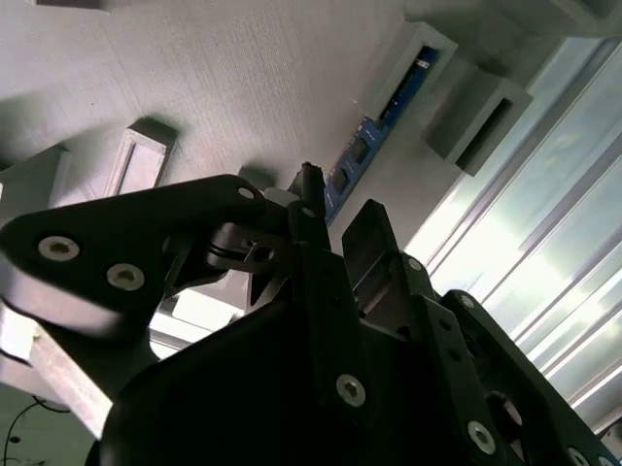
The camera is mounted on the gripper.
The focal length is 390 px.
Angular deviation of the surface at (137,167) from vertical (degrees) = 86
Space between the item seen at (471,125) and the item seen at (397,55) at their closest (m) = 0.020
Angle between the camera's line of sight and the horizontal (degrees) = 60
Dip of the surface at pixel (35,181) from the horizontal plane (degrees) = 89
